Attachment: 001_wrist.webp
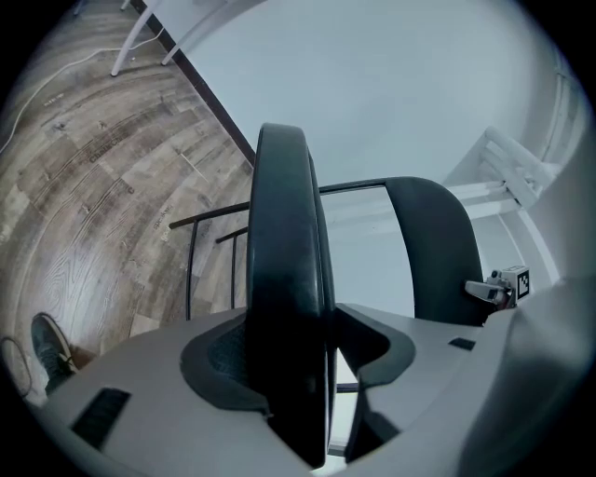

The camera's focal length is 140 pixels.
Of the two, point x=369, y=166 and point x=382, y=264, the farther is point x=369, y=166.
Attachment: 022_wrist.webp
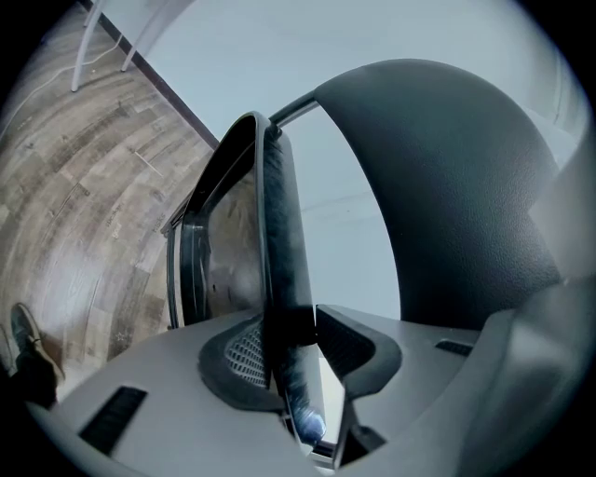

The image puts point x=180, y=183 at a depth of 64.7 cm.
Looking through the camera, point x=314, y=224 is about 78.5 cm away.
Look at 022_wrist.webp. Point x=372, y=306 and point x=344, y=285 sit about 18.1 cm from each other.
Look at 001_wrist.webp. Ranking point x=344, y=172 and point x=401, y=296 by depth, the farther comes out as point x=344, y=172.
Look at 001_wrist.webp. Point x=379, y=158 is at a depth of 93.1 cm.
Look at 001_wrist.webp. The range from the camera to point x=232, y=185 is 85.1 cm.
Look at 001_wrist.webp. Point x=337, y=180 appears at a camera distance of 114.4 cm.
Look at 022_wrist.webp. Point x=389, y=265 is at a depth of 64.3 cm.
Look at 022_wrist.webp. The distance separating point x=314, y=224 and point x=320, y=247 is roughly 13.8 cm.
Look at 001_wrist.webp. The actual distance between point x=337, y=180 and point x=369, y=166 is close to 28.9 cm.
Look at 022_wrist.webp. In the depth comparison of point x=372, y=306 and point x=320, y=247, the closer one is point x=372, y=306.
